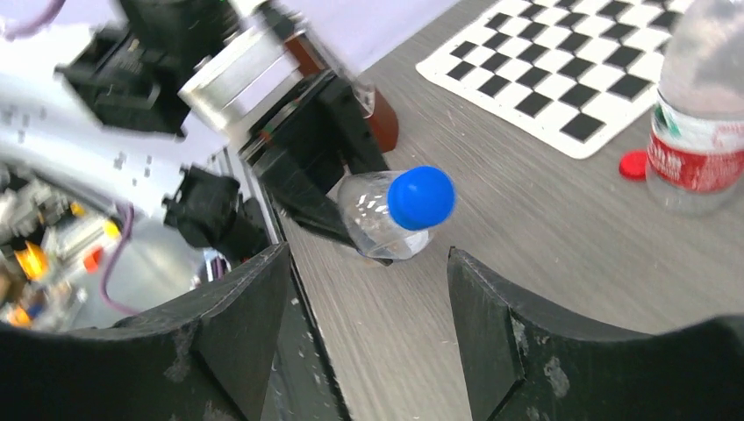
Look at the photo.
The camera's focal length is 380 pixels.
Assuming the axes x forward, y left, z up, what is the location of the bottle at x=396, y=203 in inches relative to the camera? (7.1, -0.4, 0.1)
